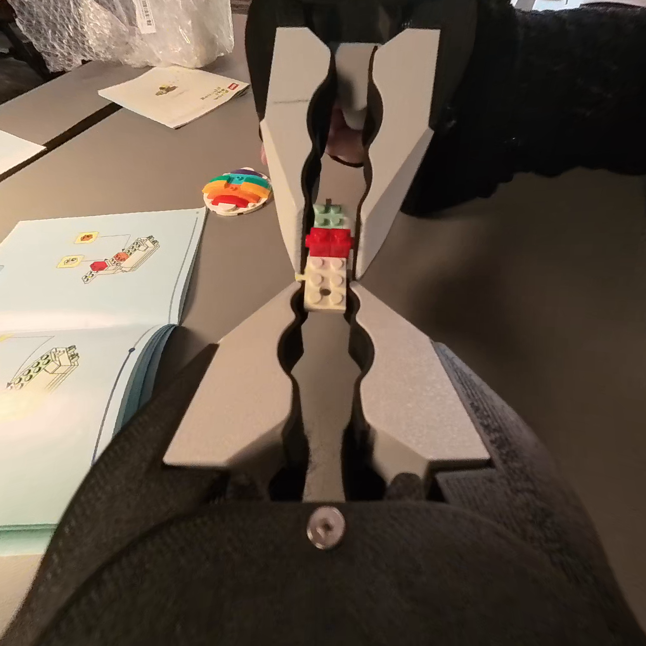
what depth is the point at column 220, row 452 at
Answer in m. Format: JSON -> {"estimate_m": 0.066}
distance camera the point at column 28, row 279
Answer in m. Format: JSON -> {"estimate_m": 0.244}
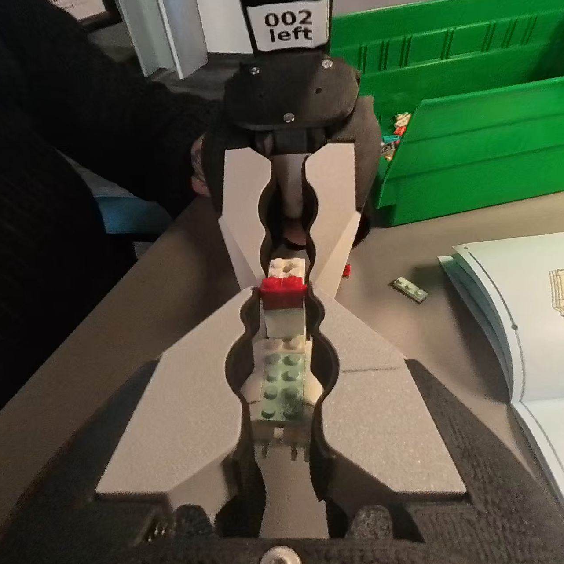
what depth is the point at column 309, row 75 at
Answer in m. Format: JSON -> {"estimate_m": 0.206}
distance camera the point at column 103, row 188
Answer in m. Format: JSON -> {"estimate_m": 0.981}
